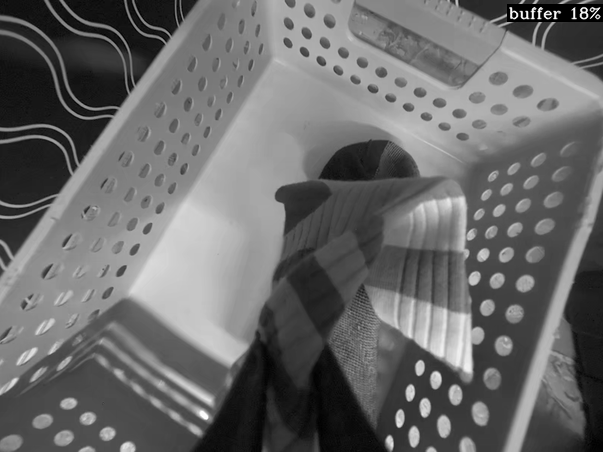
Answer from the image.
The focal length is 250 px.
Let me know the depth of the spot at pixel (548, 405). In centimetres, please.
Approx. 18.7 cm.

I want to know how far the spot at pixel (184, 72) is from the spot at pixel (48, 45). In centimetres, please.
Approx. 9.8 cm.

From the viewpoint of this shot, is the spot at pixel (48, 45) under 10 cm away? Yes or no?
No.

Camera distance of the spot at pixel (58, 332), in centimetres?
Approx. 13.6 cm.

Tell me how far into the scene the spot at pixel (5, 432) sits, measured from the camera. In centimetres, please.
Approx. 12.0 cm.

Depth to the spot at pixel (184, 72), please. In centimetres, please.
Approx. 13.2 cm.

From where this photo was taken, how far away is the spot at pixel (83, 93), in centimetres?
Approx. 17.8 cm.

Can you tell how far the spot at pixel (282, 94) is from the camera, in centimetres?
Approx. 20.5 cm.

